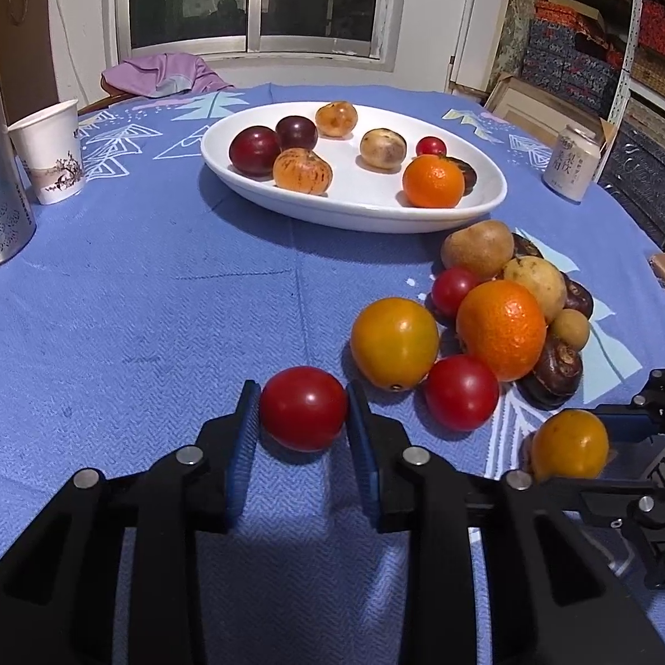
Suppose a sheet of paper hides the photo's right half. Would most of the paper cup be hidden? Answer in JSON.
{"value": "no"}
Which way should the paper cup slide to get closer to the centre of the photo, right or left? Answer in JSON.
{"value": "right"}
Does the red tomato at <301, 401> miss out on being the more distant of it and the paper cup from the lens? Answer in JSON.
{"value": "yes"}
With two side-by-side cameras at this spot, which would have the bigger pixel offset between views: the red tomato at <301, 401> or the paper cup? Answer in JSON.
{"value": "the red tomato"}
